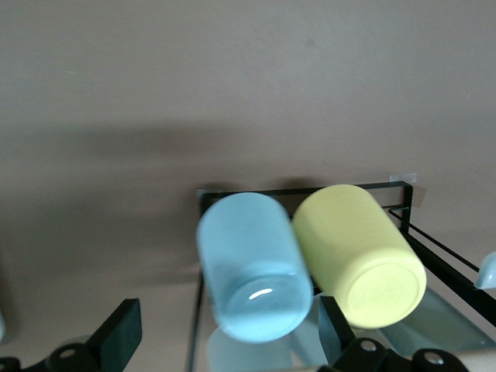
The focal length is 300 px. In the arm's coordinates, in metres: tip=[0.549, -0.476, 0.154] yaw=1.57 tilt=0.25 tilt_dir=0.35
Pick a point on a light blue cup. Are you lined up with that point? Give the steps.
Light blue cup: pixel (252, 267)
Going straight down, the gripper lands at: (231, 292)
Error right in the image ≈ 0.013 m
Error up in the image ≈ 0.012 m
Image right, in the arm's axes = (cos(yaw), sin(yaw)) = (cos(1.57), sin(1.57)) = (0.001, 1.000)
Image up, in the arm's axes = (-sin(yaw), cos(yaw)) = (-1.000, 0.001)
Move = error right × image right + error up × image up = 0.013 × (0.001, 1.000) + 0.012 × (-1.000, 0.001) = (-0.012, 0.013) m
Goal = tip + move = (0.549, -0.476) + (-0.012, 0.013) = (0.537, -0.463) m
Distance to move = √((-0.012)² + 0.013²) = 0.018 m
Lined up (within 0.02 m)? 0.018 < 0.02, so yes
